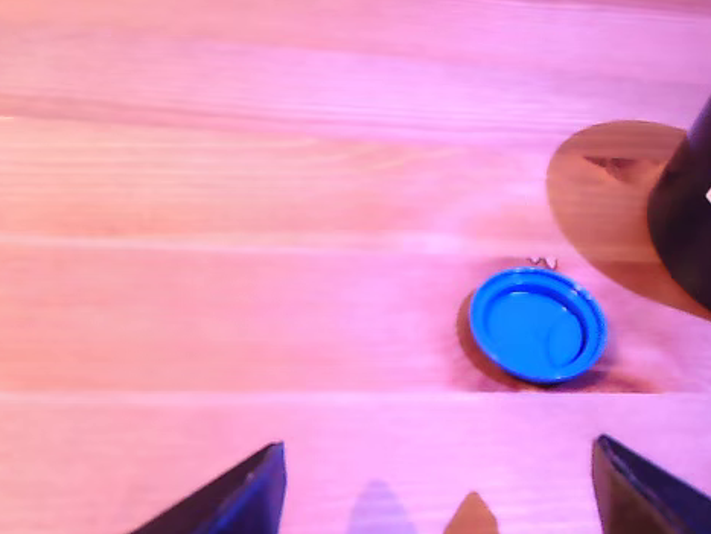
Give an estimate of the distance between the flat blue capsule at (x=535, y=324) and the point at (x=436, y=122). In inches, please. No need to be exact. 3
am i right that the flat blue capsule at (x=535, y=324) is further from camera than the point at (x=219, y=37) No
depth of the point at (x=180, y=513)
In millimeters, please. 102
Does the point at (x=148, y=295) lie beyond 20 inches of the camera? No
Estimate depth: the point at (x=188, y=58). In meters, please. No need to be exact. 0.25
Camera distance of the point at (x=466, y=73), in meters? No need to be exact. 0.26
